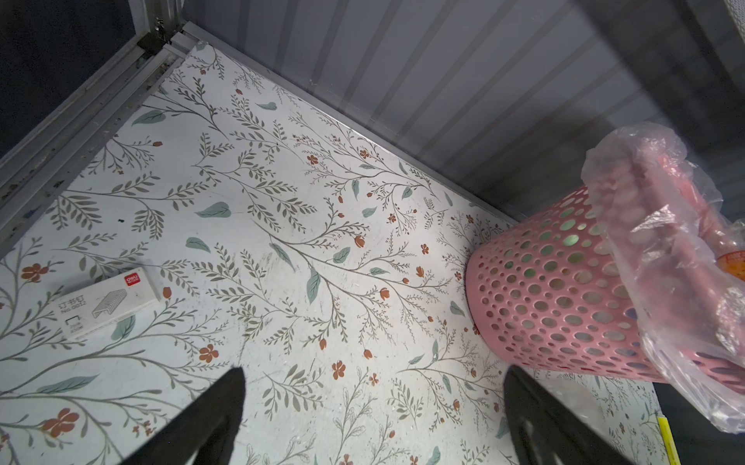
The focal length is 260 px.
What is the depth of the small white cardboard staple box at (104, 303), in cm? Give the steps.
True span ~ 3.1 cm
Edge pixels: (96, 283), (113, 322)
Span in pixels = sqrt((113 - 96)**2 + (322 - 283)**2) = 43 px
Distance = focal length * true span / span in pixels = 260 * 3.1 / 43 = 18.7 cm
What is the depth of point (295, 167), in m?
0.351
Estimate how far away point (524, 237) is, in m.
0.355
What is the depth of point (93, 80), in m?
0.312
